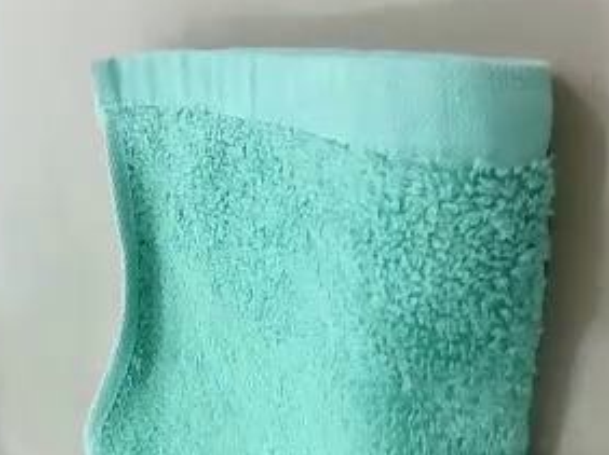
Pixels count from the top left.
Q1. From where this photo was taken, how far away is the surface at 590,231? Use centimetres. No need to be exact.
A1. 15 cm

Q2. What's the z-distance of the surface at 592,173 from the camera? Use centimetres. No need to be exact.
A2. 15 cm

Q3. Depth to the surface at 141,255, please. Use centimetres. No need to be exact.
A3. 27 cm

Q4. What's the depth to the surface at 26,24? Use centimetres. No need to be exact.
A4. 41 cm

Q5. What's the depth to the surface at 299,240? Use centimetres. No need to be exact.
A5. 19 cm

Q6. How far from the camera would you say the surface at 182,119 is? Use centimetres. No need to be exact.
A6. 23 cm

Q7. The surface at 141,255 is how far from the surface at 590,231? Use centimetres. No need to be exact.
A7. 17 cm

